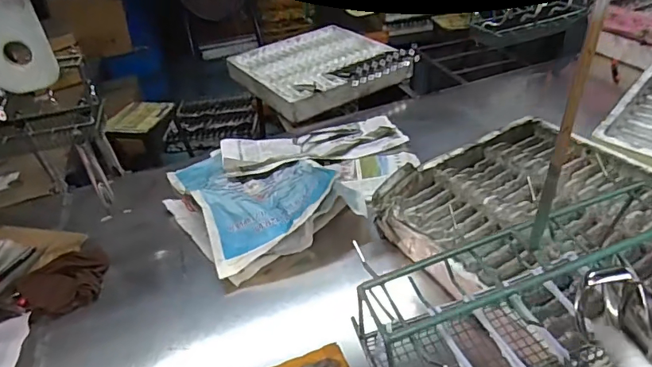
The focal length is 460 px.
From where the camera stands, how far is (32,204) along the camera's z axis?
1.293 meters

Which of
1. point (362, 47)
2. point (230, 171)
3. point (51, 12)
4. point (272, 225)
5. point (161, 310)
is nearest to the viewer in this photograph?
point (161, 310)

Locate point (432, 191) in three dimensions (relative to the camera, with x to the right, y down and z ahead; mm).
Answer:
(247, 19, 1071)

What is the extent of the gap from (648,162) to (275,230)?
2.729 feet

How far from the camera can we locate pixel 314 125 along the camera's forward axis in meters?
1.596

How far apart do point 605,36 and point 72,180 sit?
5.985 feet

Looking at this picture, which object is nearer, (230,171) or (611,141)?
(611,141)

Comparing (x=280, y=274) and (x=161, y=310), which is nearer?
(x=161, y=310)

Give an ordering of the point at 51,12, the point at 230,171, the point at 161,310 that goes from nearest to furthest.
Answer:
the point at 161,310 < the point at 230,171 < the point at 51,12

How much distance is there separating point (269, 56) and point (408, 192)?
0.984 meters

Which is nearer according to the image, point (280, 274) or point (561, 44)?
point (280, 274)

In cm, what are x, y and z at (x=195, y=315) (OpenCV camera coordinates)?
(-26.7, 27.2, 94.4)

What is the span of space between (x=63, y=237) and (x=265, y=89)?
0.761 meters

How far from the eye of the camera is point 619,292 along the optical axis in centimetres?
39.2

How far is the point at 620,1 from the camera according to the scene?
5.080 ft

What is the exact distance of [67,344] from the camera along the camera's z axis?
91.2 centimetres

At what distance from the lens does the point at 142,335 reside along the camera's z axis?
3.002 ft

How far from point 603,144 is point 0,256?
143.9cm

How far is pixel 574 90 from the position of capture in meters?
0.309

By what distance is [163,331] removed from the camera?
3.014 ft

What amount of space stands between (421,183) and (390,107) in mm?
642

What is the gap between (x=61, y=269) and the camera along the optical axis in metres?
1.029

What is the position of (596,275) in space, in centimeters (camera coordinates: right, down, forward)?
(22.6, 7.7, 38.4)
